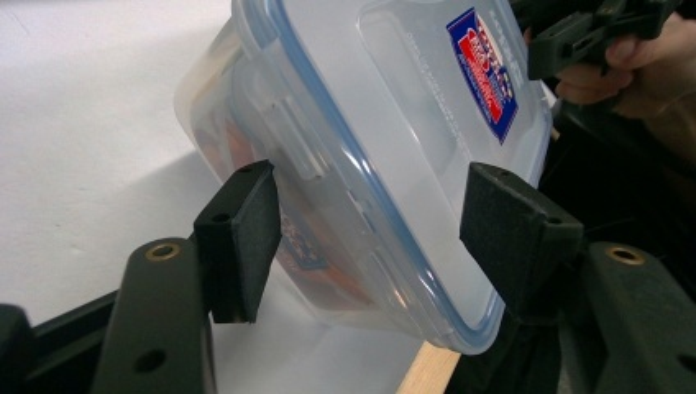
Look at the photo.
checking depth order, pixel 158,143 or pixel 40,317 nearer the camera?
pixel 40,317
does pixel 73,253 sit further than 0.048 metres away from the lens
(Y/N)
Y
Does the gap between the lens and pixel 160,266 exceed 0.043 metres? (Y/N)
Y
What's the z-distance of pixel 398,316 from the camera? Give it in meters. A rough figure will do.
approximately 0.11 metres
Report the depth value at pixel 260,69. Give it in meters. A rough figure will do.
approximately 0.09 metres
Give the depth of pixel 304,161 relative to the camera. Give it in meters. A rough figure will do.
approximately 0.09 metres
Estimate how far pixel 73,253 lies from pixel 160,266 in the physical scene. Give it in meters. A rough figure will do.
approximately 0.07 metres
